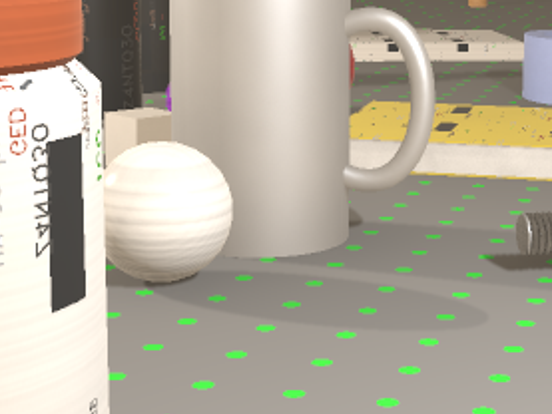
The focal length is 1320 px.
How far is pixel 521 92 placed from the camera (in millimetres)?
1013

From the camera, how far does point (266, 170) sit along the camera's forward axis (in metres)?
0.528

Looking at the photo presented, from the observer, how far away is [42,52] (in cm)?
25.3

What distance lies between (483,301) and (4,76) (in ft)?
0.861

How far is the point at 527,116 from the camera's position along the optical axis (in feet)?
2.539

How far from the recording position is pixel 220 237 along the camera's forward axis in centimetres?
49.1

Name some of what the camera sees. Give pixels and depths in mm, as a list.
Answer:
- book [535,144]: 681 mm
- ball [164,211]: 475 mm

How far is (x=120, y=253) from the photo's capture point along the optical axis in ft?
1.590

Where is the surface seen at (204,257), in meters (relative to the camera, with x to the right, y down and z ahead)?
(-0.026, 0.018, 0.490)

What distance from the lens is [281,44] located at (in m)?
0.518

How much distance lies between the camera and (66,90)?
257 mm

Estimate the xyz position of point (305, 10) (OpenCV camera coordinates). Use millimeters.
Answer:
(12, -77, 519)
